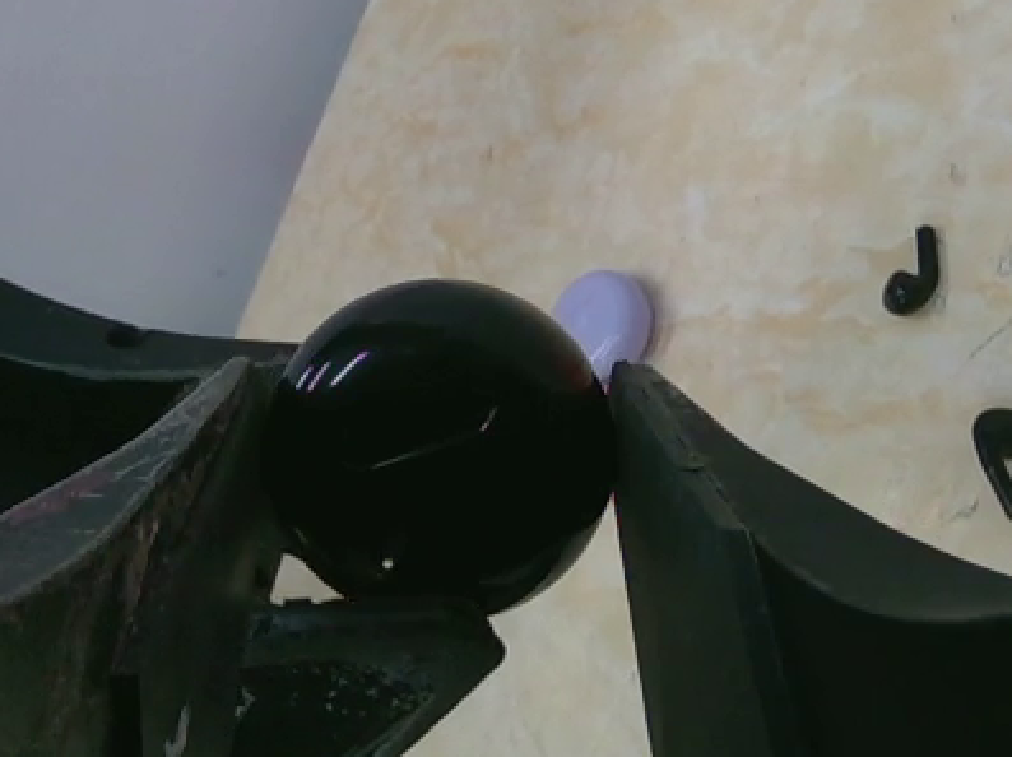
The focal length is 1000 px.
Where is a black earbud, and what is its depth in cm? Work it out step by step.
Pixel: (1003, 429)
Opposite edges: (1003, 409), (1003, 508)
Size in pixels = 508 - 409 = 99 px
Actual size ≈ 2.9 cm
Distance from the camera = focal length × actual size / size in pixels = 1000 × 2.9 / 99 = 29.3 cm
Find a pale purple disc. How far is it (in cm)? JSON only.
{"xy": [607, 312], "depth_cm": 41.7}
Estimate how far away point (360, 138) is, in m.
0.672
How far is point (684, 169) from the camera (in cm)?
44.0
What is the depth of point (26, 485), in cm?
19.0
